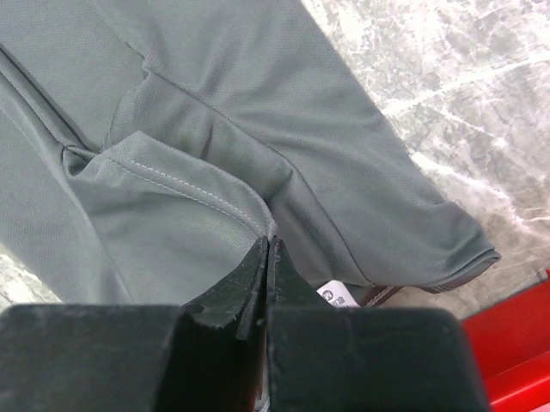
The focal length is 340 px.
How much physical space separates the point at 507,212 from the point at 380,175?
97mm

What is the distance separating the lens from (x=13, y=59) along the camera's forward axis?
19.2 cm

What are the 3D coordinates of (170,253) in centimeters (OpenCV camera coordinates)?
(-6.6, 2.9, 20.1)

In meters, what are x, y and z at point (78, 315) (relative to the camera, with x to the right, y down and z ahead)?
(-0.020, 0.011, 0.033)

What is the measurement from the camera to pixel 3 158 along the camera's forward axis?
0.204 m

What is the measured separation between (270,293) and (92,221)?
15.9cm

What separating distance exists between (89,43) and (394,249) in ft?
0.679

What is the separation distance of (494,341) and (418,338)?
205 millimetres

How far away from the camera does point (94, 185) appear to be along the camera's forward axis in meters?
0.188

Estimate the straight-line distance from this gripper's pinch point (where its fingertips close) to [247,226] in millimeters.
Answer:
24

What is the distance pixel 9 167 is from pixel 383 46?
0.770 ft

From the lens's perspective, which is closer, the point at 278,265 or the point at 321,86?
the point at 278,265

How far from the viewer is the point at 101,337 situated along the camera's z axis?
32mm

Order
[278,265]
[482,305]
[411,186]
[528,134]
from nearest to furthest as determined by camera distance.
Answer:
[278,265], [411,186], [528,134], [482,305]

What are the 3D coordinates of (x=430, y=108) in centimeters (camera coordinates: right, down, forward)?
(8.7, -5.6, 19.7)

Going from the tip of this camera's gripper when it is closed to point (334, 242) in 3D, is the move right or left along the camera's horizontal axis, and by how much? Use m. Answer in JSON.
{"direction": "right", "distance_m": 0.035}

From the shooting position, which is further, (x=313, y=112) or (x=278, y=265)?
(x=313, y=112)

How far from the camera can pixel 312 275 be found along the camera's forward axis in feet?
0.711

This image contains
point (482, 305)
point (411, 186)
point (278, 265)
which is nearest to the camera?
point (278, 265)

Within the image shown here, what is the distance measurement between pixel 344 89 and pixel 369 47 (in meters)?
0.029

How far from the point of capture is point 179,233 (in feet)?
0.630

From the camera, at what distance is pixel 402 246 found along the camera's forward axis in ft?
0.611

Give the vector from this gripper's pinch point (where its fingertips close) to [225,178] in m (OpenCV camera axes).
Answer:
(-0.023, -0.031, 0.022)

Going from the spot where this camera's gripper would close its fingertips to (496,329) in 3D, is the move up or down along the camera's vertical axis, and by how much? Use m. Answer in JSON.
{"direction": "down", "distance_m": 0.057}

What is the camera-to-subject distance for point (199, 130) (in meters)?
0.190

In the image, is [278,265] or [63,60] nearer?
[278,265]

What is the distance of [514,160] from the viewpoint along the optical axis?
0.669 ft
